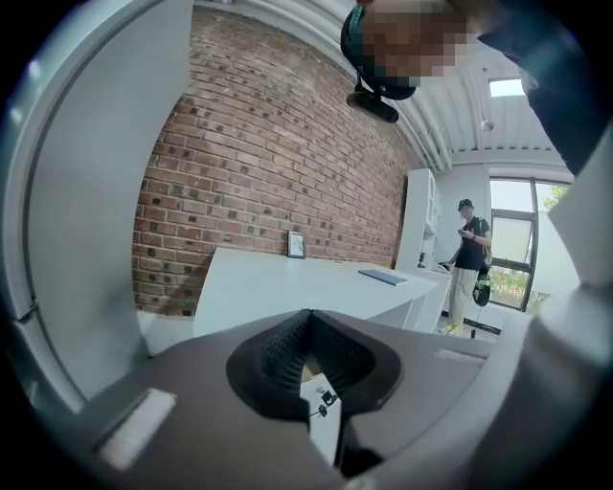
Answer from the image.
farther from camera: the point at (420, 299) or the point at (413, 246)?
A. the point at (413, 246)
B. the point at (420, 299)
A. the point at (413, 246)
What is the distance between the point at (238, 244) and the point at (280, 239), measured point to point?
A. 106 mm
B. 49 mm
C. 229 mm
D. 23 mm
C. 229 mm
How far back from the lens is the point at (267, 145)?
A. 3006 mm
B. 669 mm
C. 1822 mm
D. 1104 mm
B. 669 mm
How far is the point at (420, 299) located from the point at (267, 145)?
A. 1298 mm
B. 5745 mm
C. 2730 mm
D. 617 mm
A. 1298 mm
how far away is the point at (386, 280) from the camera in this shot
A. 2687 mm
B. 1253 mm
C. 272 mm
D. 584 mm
D. 584 mm
